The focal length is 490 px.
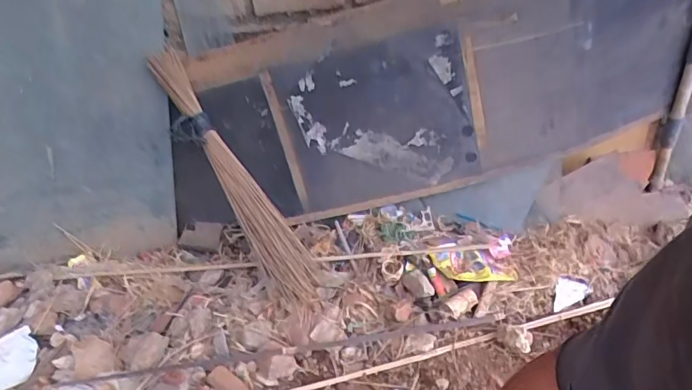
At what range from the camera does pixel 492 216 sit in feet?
4.252

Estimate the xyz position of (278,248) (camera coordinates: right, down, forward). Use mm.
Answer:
(-140, 110, 1011)

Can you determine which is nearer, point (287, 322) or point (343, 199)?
point (287, 322)

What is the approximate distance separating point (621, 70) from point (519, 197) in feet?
1.292

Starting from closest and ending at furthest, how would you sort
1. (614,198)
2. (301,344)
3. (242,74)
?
(301,344)
(242,74)
(614,198)

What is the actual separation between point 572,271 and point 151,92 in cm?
99.1

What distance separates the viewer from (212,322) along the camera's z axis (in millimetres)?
936

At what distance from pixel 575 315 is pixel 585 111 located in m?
0.523

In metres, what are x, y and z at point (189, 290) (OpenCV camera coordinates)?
(-0.348, 0.212, 1.086)

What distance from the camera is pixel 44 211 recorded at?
43.94 inches

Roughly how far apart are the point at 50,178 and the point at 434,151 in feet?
2.859

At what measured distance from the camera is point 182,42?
109.3 cm

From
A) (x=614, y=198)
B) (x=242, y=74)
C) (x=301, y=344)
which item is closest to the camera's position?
(x=301, y=344)

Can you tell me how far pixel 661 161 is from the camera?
50.72 inches

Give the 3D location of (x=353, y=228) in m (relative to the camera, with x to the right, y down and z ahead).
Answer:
(0.017, 0.080, 1.159)

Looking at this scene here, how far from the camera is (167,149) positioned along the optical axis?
3.666 ft

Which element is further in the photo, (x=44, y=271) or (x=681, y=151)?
(x=681, y=151)

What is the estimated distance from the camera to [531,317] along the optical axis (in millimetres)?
970

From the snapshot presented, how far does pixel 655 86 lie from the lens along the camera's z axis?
1.178 metres

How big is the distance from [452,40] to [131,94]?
729 millimetres

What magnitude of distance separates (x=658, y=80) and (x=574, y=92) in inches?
7.42

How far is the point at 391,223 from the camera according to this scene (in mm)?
1184

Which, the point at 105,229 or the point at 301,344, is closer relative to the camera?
the point at 301,344
